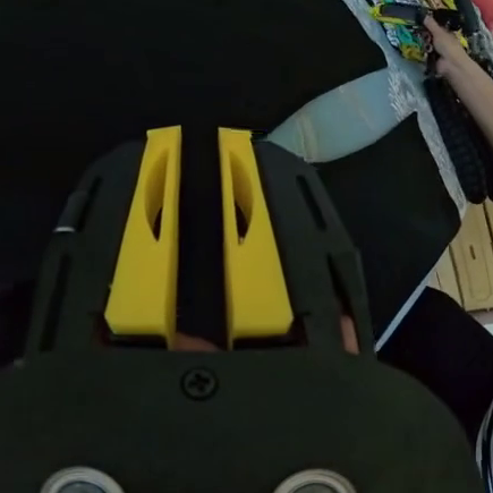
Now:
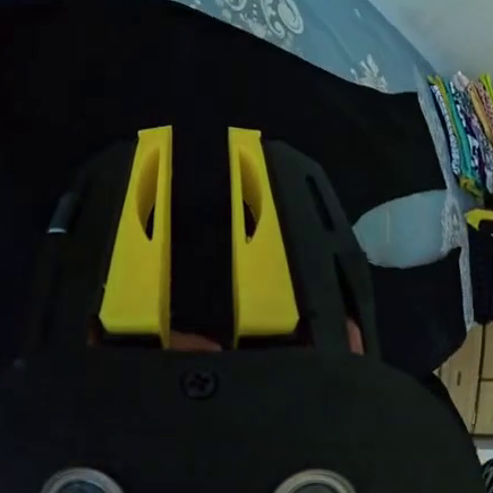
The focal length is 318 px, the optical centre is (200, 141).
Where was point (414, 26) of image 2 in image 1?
out of view
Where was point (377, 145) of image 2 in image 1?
[267, 37]
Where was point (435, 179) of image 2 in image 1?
[373, 58]
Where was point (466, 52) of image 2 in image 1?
out of view
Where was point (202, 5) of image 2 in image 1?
out of view
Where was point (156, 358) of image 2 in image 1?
on the gripper
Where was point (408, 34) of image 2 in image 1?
out of view
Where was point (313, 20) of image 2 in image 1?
out of view
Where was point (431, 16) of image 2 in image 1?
out of view
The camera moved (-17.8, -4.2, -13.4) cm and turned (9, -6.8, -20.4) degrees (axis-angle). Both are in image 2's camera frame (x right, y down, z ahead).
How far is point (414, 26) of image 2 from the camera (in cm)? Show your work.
In image 1: out of view, so can't triangulate
Depth ≈ 103.6 cm
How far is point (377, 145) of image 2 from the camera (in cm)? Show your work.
In image 1: (267, 37)
Lens distortion: too large to triangulate
Depth ≈ 62.3 cm
